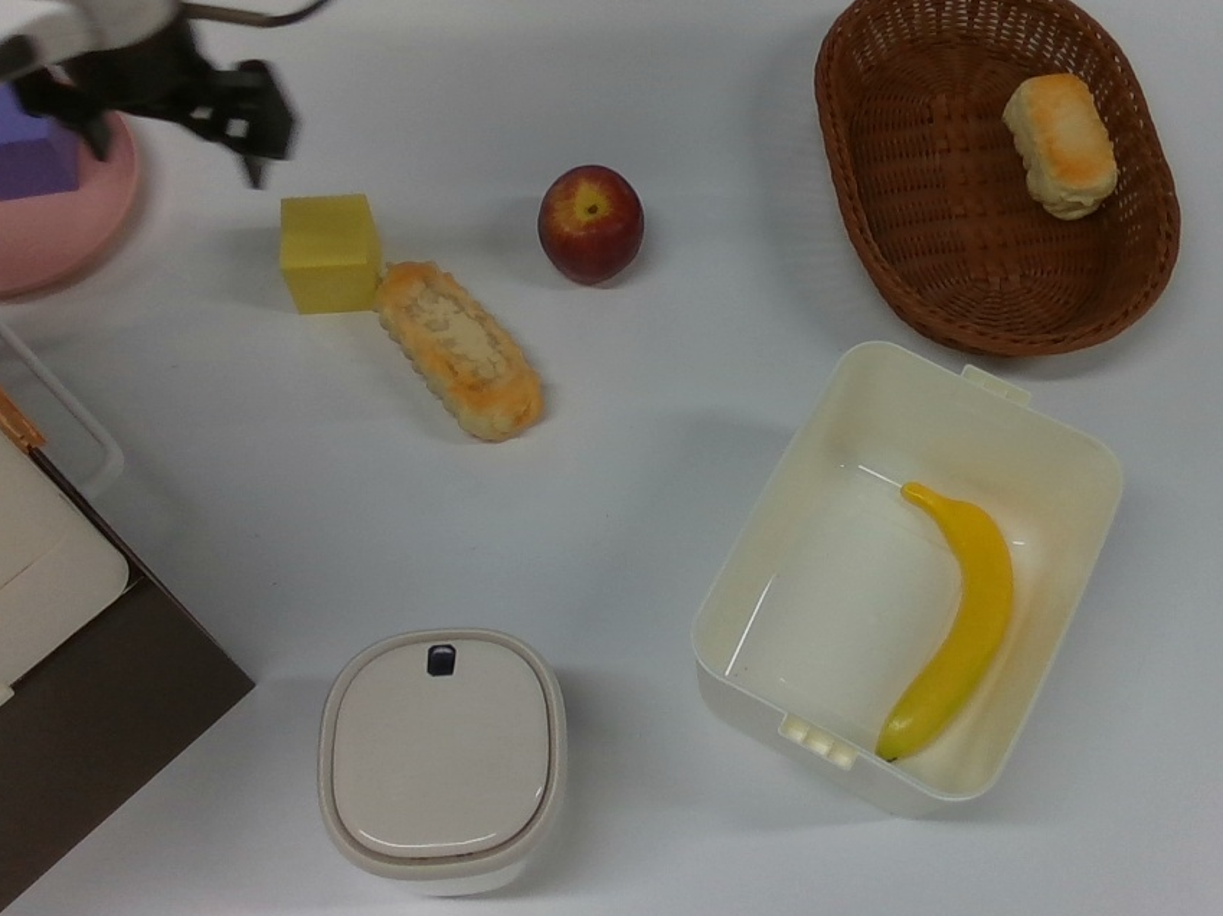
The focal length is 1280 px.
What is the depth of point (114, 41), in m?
0.60
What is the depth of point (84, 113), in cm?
70.8
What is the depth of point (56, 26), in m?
0.58
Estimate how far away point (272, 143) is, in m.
0.72
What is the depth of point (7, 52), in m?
0.58
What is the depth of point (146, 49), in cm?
62.6
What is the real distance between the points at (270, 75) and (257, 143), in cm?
5.5
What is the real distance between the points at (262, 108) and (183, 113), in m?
0.04
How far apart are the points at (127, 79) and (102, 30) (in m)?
0.05
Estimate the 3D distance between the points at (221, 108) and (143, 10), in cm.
12.8
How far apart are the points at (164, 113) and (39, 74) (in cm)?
6.9
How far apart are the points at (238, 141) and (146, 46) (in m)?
0.10
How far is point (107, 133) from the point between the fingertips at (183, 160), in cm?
4.5
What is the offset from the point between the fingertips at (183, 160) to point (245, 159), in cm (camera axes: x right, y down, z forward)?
4.9, 0.7, -3.4
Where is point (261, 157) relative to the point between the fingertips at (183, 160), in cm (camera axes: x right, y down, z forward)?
5.6, 0.5, -2.8
